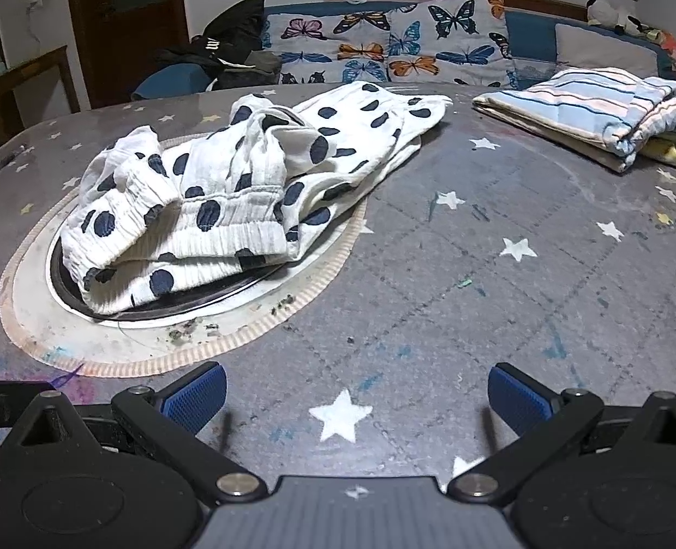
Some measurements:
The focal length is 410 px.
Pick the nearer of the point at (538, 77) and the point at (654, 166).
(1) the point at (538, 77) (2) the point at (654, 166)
2

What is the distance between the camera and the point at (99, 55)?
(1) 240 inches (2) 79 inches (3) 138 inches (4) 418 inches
2

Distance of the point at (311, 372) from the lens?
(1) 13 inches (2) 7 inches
2

